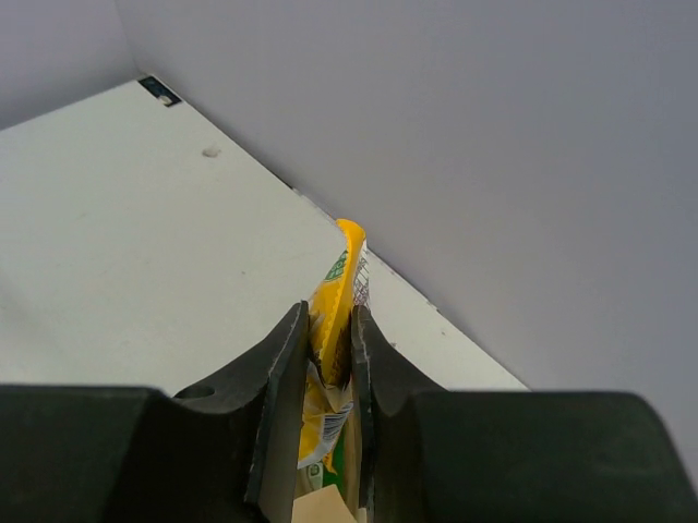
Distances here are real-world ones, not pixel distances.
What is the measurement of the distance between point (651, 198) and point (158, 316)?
576mm

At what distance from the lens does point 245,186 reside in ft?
2.413

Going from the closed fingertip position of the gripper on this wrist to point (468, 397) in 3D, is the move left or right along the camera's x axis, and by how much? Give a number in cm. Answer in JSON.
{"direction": "right", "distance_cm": 1.6}

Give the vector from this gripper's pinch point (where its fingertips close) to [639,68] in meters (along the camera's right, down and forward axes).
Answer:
(0.220, -0.164, 0.161)

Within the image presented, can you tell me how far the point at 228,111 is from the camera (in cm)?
76.7

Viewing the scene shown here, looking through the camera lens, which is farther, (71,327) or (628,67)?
(71,327)

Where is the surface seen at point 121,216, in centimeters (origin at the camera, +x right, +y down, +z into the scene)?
(-35.8, -8.2, 66.7)

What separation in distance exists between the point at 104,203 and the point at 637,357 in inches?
29.95

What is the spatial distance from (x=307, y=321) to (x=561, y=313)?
0.447 meters

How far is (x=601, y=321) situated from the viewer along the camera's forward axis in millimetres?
459

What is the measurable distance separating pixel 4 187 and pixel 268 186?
1.354 ft

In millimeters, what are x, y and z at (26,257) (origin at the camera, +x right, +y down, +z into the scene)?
(-462, -15, 605)

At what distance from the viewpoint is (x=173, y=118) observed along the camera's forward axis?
2.658 feet

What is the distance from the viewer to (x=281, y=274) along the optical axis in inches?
25.42

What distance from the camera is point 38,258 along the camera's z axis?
0.606 meters

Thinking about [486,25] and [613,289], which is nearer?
[486,25]

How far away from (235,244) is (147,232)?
13.5 centimetres

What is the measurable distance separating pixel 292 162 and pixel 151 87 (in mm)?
387

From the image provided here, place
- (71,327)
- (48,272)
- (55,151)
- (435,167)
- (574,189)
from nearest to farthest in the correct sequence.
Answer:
1. (574,189)
2. (435,167)
3. (71,327)
4. (48,272)
5. (55,151)

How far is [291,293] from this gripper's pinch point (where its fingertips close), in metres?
0.486

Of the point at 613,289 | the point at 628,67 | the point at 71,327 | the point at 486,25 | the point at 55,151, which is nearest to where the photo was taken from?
the point at 628,67

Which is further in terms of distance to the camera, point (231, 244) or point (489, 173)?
point (231, 244)

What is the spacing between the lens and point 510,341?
58.2 cm

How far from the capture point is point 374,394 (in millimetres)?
74

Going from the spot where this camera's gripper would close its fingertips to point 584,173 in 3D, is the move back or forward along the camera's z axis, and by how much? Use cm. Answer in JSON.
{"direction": "forward", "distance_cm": 23.4}

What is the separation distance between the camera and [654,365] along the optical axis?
44.0 cm

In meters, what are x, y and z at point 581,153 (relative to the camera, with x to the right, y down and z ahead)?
(0.205, -0.102, 0.373)
